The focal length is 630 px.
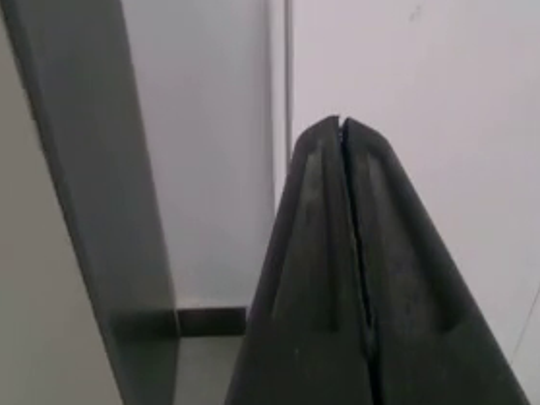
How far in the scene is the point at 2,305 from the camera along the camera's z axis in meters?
0.405

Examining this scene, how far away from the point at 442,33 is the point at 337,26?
1.88 inches

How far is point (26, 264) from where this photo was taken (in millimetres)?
381

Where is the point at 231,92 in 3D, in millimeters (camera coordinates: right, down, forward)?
(-30, -88, 501)

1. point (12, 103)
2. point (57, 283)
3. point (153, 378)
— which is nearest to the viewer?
point (12, 103)

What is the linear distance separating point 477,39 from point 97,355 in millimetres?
322

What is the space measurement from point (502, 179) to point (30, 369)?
0.340m

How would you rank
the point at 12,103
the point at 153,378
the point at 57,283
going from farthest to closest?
the point at 153,378 → the point at 57,283 → the point at 12,103

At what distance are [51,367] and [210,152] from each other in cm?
20.7

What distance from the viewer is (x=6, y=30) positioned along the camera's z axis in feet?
0.922

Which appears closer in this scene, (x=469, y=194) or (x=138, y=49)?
(x=469, y=194)

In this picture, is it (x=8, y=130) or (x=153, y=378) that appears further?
(x=153, y=378)

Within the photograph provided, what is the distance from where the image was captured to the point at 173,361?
2.161ft

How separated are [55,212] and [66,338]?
0.115 metres

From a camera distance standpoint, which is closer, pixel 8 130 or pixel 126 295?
pixel 8 130

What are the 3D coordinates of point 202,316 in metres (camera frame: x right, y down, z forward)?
(-0.072, 0.121, 0.686)

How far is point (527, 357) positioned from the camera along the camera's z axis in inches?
17.69

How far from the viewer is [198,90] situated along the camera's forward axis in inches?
19.57

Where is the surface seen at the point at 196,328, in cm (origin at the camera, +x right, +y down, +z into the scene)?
(-7.9, 13.6, 69.9)

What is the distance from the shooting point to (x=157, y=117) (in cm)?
51.4

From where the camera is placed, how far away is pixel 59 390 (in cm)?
47.1

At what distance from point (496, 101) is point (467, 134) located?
0.074ft

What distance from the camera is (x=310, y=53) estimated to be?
28.7 centimetres
